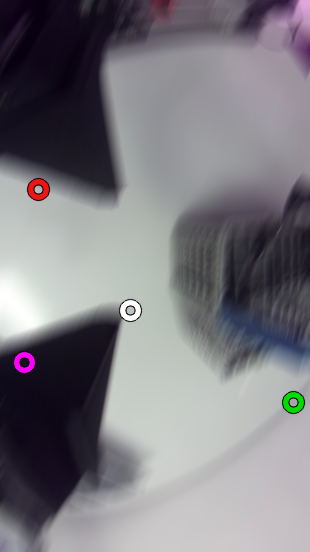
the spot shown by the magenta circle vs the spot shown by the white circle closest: spot shown by the magenta circle
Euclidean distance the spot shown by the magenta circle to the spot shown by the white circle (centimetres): 22
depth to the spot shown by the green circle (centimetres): 51
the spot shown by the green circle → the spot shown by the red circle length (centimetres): 78
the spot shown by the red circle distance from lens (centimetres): 22
